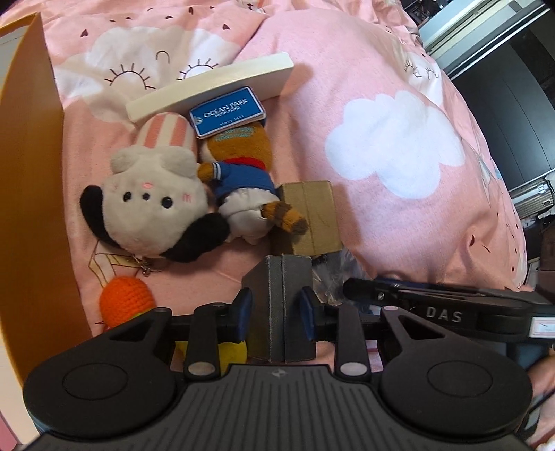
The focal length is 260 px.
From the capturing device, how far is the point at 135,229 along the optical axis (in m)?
0.14

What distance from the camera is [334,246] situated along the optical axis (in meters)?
0.20

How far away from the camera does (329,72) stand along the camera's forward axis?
22.6 cm

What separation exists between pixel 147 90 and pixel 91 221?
6.28 inches

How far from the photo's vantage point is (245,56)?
246 millimetres

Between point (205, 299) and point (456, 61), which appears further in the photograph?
point (456, 61)

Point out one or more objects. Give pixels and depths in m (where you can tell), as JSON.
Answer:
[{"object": "pink bed cover", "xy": [389, 146], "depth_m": 0.209}, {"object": "orange knit toy", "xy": [125, 302], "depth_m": 0.142}, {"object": "grey box", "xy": [282, 305], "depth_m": 0.136}, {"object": "brown carton", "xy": [310, 219], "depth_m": 0.195}, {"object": "orange-brown panel", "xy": [31, 208]}, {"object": "white plush", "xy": [153, 205], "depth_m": 0.144}]

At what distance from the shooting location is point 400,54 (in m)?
0.37

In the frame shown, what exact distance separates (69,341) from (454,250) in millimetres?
325

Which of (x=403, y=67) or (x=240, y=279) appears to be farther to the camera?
(x=403, y=67)

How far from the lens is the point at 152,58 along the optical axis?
21.2 cm

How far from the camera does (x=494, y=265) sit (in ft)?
0.67

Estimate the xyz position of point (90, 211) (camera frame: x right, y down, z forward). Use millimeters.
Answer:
(-129, -14, 143)

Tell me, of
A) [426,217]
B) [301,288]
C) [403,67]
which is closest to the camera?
[301,288]

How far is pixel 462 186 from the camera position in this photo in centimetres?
19.6

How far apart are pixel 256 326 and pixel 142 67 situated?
27.5 centimetres

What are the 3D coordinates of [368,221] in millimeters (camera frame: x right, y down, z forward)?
(81, -9, 223)

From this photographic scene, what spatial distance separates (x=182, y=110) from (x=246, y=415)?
8.52 inches
